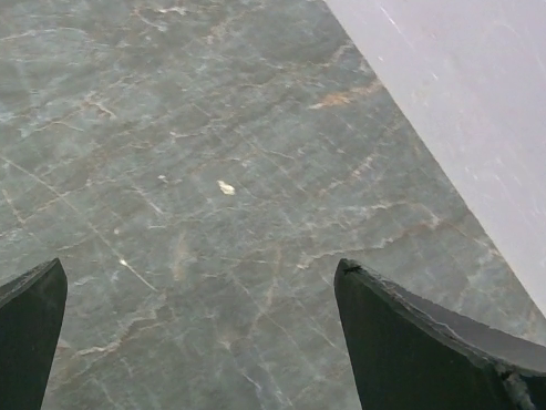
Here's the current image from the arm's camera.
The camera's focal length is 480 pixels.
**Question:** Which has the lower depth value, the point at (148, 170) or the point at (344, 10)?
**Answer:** point at (148, 170)

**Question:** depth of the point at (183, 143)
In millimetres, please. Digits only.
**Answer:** 265

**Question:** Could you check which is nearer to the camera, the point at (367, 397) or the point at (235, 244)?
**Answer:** point at (367, 397)

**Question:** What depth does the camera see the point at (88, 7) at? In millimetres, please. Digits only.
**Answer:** 301

